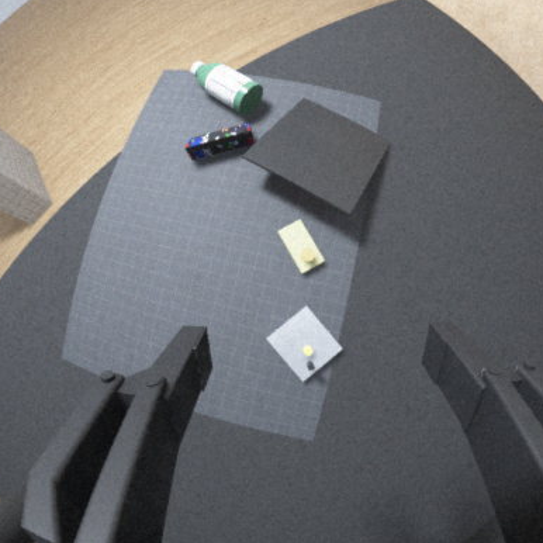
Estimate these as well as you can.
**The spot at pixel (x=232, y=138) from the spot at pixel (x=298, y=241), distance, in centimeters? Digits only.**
19.3

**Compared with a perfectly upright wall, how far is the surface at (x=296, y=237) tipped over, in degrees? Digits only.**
90

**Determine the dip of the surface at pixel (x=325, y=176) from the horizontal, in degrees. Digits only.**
17

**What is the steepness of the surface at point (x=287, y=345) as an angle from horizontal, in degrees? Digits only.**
0

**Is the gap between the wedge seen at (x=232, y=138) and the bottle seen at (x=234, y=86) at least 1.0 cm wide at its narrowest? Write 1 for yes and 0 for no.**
1

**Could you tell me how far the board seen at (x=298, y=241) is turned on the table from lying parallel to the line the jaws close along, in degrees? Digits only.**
61

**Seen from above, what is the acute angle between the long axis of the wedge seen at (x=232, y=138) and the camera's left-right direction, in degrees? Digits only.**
14

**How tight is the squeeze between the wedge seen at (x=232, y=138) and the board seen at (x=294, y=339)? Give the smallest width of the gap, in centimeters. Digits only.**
27.6

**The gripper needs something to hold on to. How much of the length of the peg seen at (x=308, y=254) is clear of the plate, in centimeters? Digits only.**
1.2

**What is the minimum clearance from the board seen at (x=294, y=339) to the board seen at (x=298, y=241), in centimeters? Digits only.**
4.6

